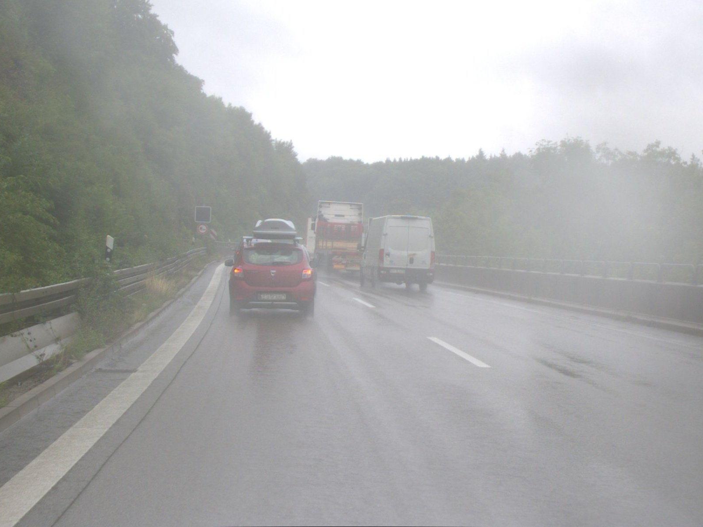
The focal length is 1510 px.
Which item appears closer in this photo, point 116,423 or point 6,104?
point 116,423

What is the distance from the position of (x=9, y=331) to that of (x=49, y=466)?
5.50 meters

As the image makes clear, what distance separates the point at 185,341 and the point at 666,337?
877cm

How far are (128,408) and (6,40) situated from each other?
83.6 ft

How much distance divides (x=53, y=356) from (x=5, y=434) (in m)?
4.97

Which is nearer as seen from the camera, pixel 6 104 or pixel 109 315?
pixel 109 315

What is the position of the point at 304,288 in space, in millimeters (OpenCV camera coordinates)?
(-908, 489, 29105)

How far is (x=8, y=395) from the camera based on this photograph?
13.2 m

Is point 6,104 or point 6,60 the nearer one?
point 6,104

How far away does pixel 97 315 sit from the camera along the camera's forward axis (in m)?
20.7

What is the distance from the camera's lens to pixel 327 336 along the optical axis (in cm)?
2431

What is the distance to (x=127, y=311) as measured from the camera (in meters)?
22.6

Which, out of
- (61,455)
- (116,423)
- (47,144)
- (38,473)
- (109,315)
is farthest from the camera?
(47,144)

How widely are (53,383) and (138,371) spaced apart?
250 centimetres

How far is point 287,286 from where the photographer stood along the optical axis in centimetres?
2899

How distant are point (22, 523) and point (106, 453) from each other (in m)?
2.63

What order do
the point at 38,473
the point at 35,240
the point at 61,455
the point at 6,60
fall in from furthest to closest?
the point at 6,60 → the point at 35,240 → the point at 61,455 → the point at 38,473

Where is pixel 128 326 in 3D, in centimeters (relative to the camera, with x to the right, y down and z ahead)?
(-305, 85, 2058)

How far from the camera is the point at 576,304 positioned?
124ft

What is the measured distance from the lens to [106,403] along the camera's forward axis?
46.0ft

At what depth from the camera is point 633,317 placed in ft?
104

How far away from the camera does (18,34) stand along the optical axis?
4386cm

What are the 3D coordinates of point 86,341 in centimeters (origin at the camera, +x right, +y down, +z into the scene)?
(-313, 92, 1777)
